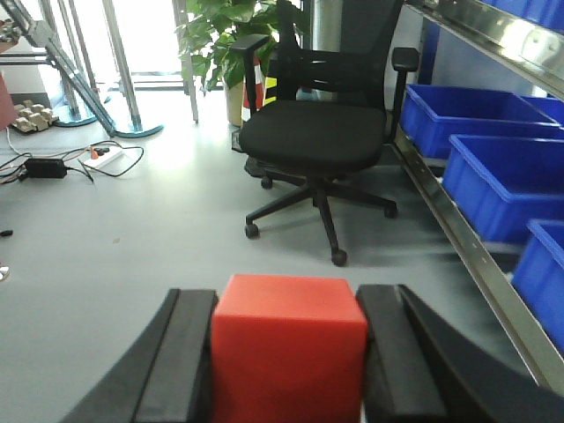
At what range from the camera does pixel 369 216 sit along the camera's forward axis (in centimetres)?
181.3

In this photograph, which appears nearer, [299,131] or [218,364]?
[218,364]

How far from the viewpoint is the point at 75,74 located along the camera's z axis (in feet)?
6.612

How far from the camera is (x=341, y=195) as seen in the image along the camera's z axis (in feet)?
5.782

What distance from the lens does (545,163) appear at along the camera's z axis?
1.375m

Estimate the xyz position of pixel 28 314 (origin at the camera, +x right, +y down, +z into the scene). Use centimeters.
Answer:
(-80.2, 37.7, 139.4)

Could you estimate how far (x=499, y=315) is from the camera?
1.011 m

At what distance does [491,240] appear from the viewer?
112.3cm

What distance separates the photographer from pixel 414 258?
1583 mm

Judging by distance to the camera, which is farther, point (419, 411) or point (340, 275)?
point (340, 275)

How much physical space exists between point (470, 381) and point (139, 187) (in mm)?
2081

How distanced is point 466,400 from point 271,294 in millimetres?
44

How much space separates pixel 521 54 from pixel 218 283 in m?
1.096

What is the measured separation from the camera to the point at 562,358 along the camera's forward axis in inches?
32.84

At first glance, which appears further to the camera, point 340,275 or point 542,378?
point 340,275

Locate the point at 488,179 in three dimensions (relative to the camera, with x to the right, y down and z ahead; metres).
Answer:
(0.526, -0.041, 1.117)

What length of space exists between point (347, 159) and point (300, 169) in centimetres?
15.2

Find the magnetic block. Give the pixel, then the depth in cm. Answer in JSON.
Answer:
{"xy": [289, 349], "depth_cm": 9.0}
